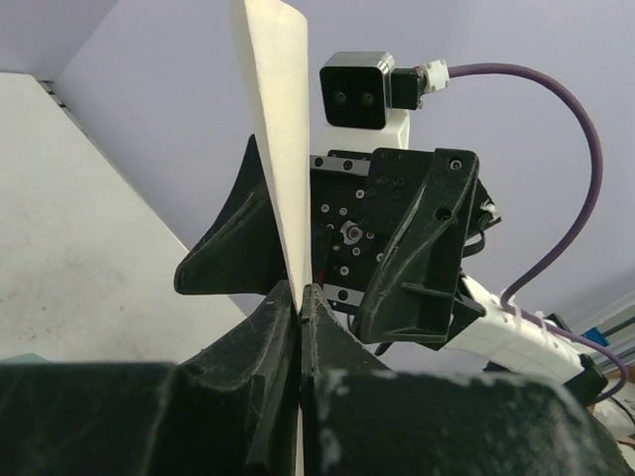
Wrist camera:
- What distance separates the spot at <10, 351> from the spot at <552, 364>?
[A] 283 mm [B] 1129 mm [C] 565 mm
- C
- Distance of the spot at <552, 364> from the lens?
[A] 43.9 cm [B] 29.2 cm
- A
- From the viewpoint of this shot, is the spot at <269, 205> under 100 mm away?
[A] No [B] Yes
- A
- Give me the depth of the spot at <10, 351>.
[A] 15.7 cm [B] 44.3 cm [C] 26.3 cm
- B
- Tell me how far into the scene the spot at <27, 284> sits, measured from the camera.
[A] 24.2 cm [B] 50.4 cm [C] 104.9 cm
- B
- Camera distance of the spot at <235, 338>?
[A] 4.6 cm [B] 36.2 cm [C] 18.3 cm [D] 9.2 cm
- D
